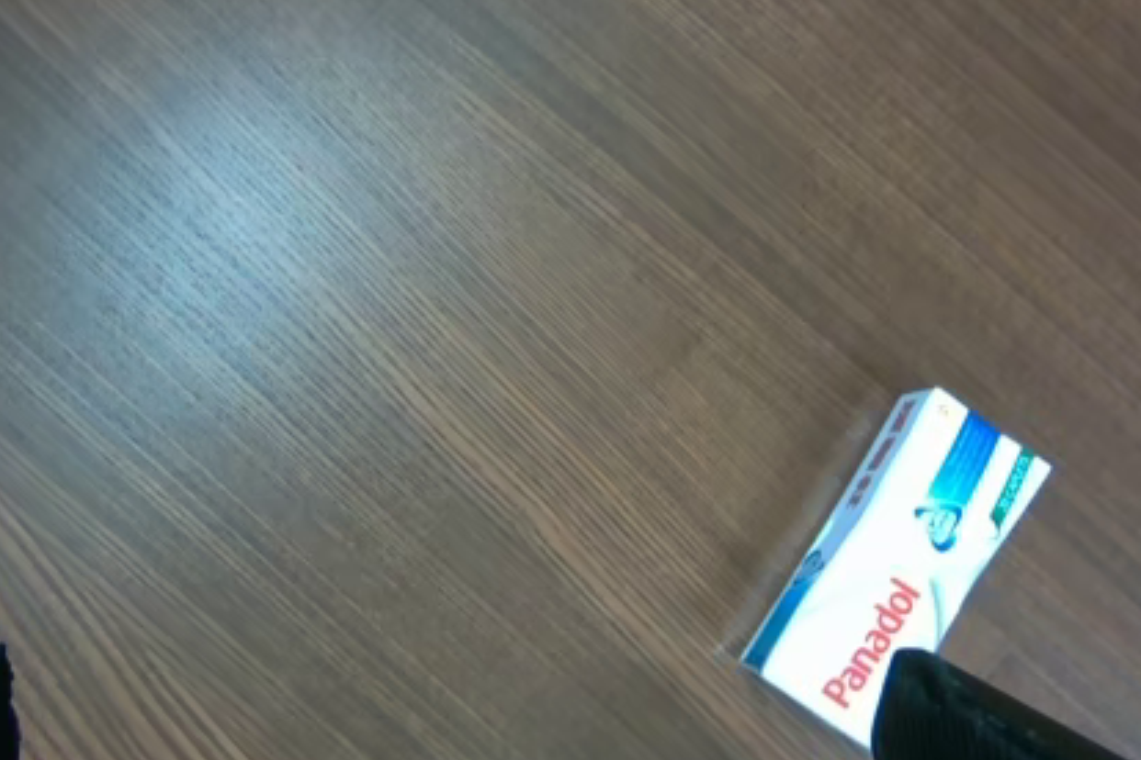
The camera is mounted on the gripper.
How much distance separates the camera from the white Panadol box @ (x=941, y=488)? 309 mm
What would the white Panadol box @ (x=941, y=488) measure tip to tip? 118 mm
